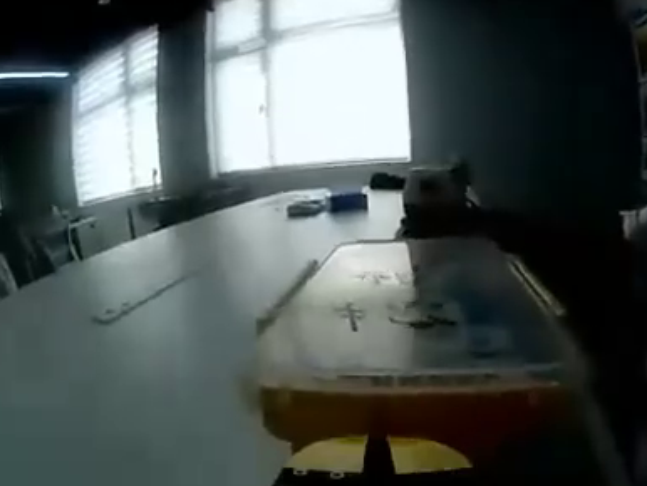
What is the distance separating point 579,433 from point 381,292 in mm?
166

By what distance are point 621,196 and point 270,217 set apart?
8.563ft

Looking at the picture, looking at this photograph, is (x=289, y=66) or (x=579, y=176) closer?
(x=579, y=176)

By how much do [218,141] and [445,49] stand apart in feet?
7.010

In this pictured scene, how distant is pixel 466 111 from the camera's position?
2379 mm

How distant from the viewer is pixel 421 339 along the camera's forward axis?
0.465ft

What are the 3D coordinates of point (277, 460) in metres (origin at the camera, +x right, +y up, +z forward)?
(-0.036, -0.139, 0.201)

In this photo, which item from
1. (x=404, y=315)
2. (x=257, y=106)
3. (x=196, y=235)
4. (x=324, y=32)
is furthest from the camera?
(x=257, y=106)

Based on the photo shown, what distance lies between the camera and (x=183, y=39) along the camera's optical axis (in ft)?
9.805

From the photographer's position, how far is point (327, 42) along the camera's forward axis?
2.636 meters

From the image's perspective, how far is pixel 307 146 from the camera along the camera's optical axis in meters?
2.905

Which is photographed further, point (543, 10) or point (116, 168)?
point (116, 168)

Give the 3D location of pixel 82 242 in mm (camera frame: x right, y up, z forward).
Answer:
(-2324, 56, 2844)

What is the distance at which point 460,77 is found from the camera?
233.3cm

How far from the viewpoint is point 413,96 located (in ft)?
8.202

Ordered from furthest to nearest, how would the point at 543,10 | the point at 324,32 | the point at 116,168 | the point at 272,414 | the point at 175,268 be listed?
the point at 116,168 → the point at 324,32 → the point at 543,10 → the point at 175,268 → the point at 272,414

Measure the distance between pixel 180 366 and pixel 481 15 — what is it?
2910 mm

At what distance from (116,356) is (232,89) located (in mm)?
3146

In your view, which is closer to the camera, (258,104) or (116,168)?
(258,104)

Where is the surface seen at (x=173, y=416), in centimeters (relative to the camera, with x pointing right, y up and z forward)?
(-13.1, -13.8, 25.3)

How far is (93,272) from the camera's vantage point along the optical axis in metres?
0.809

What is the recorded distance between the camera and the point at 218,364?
331mm

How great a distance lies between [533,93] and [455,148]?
0.771 m
